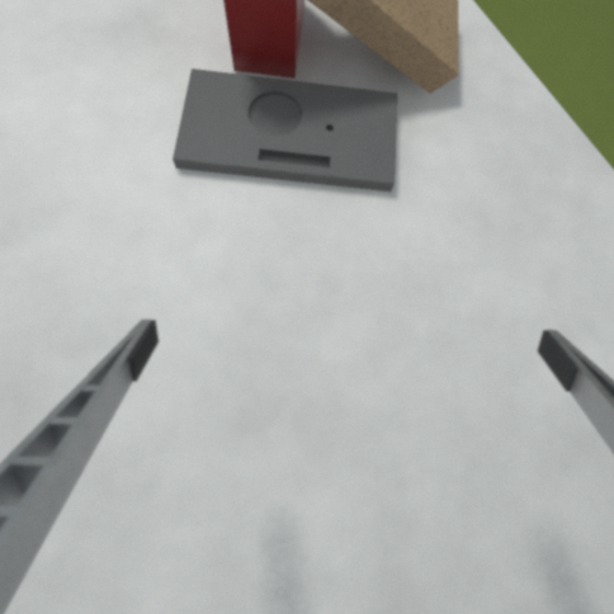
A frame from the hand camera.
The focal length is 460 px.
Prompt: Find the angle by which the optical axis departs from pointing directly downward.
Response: Roughly 15 degrees

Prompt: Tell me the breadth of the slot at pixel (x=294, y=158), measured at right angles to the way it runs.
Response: Roughly 0.007m

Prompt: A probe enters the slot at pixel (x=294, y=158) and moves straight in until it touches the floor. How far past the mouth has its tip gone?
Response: Roughly 0.006m

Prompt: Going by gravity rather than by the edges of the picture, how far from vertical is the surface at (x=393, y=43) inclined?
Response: Roughly 0 degrees

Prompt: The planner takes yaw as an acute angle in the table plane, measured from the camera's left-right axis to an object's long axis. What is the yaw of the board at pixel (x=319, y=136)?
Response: Roughly 5 degrees

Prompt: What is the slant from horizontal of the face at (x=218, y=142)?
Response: Roughly 0 degrees

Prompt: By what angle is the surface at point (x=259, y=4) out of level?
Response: Roughly 90 degrees

